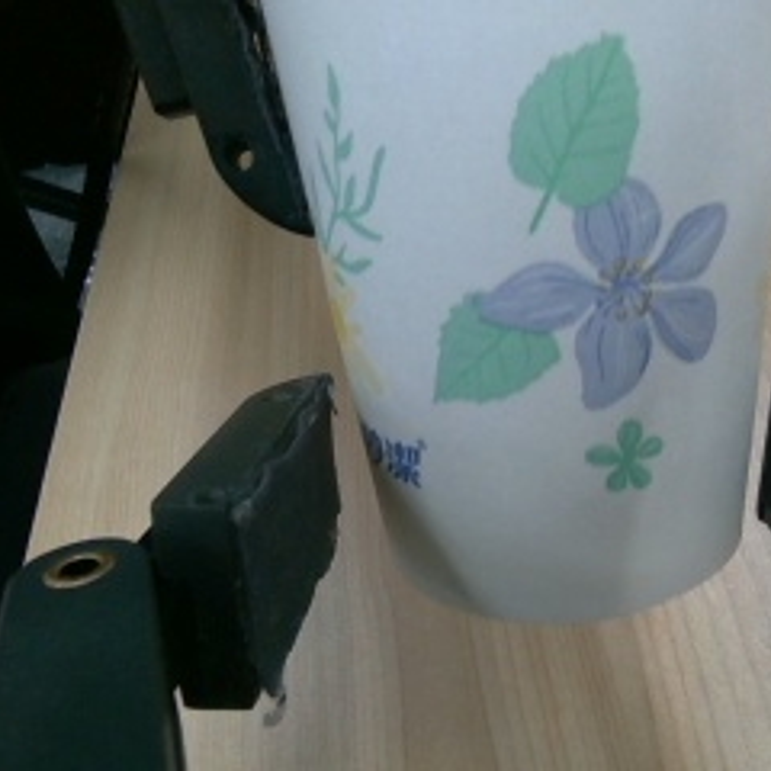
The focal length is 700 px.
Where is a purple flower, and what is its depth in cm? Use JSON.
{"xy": [637, 306], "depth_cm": 6.8}
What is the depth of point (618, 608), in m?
0.082
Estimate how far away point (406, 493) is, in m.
0.082
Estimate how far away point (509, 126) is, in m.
0.061
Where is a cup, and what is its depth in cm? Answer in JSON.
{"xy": [538, 139], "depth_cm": 6.1}
